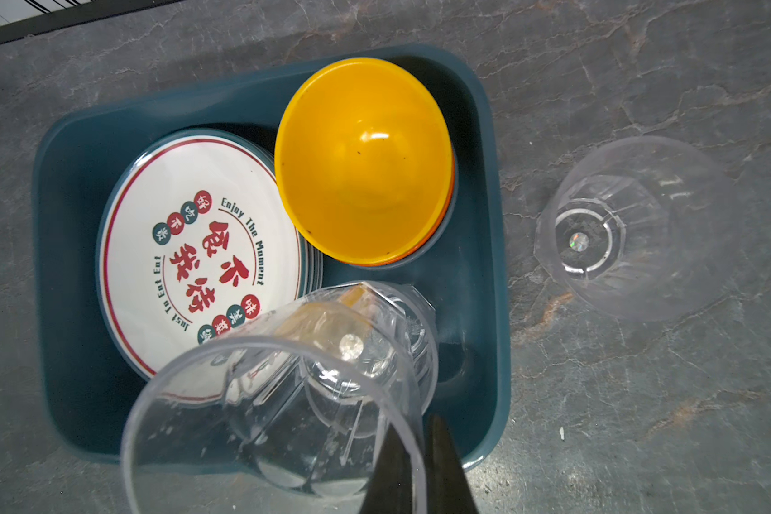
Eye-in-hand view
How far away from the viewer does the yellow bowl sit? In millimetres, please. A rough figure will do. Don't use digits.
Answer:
two hundred fourteen millimetres
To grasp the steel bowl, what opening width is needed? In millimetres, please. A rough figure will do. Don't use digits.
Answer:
no steel bowl in this image
